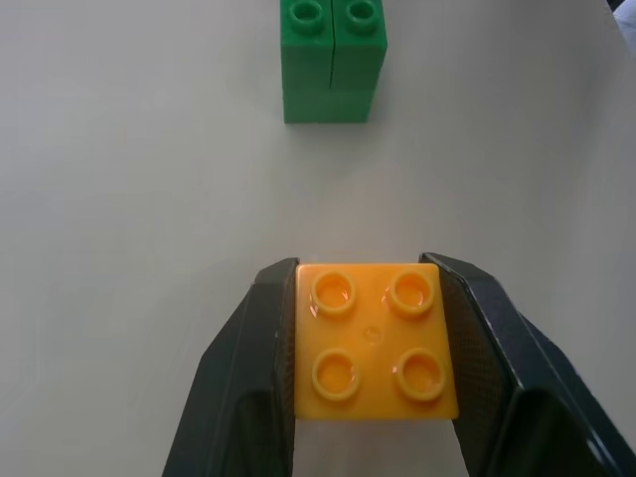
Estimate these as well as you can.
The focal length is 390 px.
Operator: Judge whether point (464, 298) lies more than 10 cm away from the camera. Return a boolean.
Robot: false
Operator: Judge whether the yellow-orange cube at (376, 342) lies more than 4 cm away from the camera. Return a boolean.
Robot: true
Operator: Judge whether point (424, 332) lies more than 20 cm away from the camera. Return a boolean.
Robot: false
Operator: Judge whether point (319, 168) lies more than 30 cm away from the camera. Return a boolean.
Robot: false
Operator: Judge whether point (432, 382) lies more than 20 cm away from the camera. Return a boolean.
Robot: false
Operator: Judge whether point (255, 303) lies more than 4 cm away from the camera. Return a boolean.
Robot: true
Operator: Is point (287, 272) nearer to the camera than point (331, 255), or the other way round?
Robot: point (287, 272)
